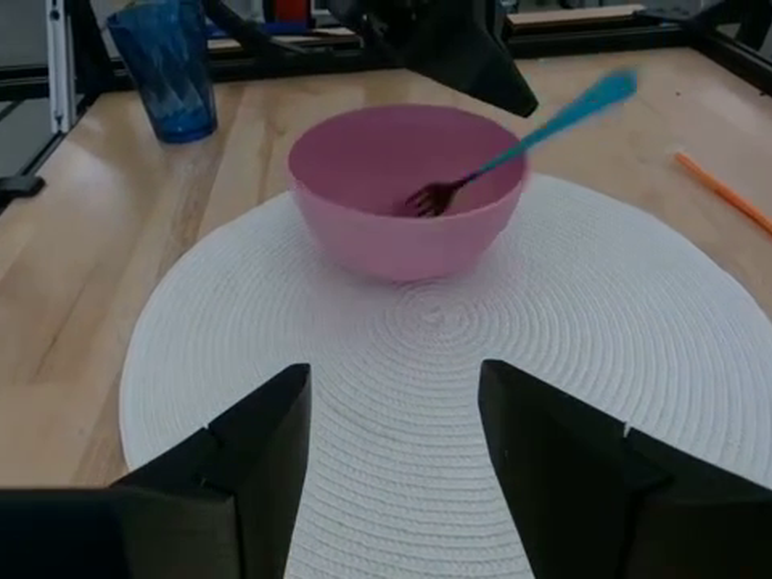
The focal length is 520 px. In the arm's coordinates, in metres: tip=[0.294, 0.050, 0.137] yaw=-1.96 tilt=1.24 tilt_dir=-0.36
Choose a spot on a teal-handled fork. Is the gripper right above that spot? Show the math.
Teal-handled fork: at (518, 148)
Where the gripper would land: below the image
Offset right in the image ≈ 0.089 m
Offset up in the image ≈ 0.219 m
Image right, in the arm's axes = (cos(yaw), sin(yaw)) = (cos(-1.96), sin(-1.96)) = (-0.379, -0.925)
Image up, in the arm's axes = (-sin(yaw), cos(yaw)) = (0.925, -0.379)
Move = offset right × image right + offset up × image up = 0.089 × (-0.379, -0.925) + 0.219 × (0.925, -0.379) = (0.169, -0.165) m
Target = tip + move = (0.294, 0.050) + (0.169, -0.165) = (0.463, -0.115) m
Distance to move = √(0.169² + (-0.165)²) = 0.236 m
Lined up (within 0.02 m)? 0.236 ≥ 0.02, so no
